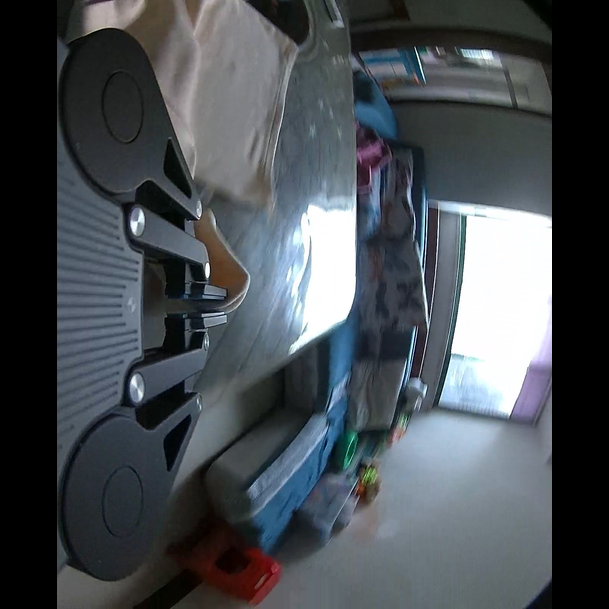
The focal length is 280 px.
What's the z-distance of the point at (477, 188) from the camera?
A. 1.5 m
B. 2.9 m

A. 1.5 m

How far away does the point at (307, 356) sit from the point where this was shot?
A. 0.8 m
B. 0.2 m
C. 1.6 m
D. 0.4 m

C. 1.6 m

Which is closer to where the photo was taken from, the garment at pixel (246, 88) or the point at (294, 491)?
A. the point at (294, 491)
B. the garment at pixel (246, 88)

B. the garment at pixel (246, 88)

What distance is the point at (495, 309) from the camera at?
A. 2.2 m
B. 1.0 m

A. 2.2 m

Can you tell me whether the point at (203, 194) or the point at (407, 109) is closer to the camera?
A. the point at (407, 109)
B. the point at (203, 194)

B. the point at (203, 194)

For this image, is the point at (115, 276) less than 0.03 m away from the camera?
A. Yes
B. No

B. No

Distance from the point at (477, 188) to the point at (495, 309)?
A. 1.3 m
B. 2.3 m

A. 1.3 m

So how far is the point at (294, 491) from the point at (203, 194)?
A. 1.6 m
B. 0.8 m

A. 1.6 m

